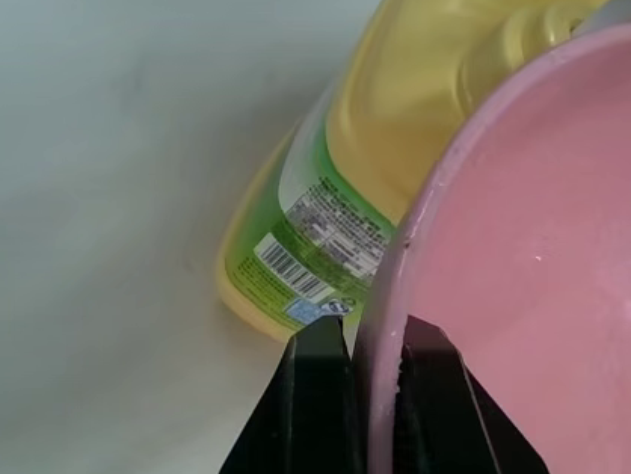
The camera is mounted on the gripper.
Guess how far pixel (x=432, y=196) is from the lens. Answer in inches. Number only.
3.0

What's the depth of pixel (x=504, y=366) in this frame, in inches? Number only.
5.0

Is the gap between the camera and pixel (x=542, y=97) smaller than 1 inch?
No

Pixel (x=372, y=186) is how far from the camera, in inches? Number only.
6.5

whats closer to the camera pixel (x=405, y=437) or the bowl seen at (x=601, y=313)
pixel (x=405, y=437)

Looking at this photo, what's the depth of pixel (x=367, y=154), in inches? Number only.
6.4

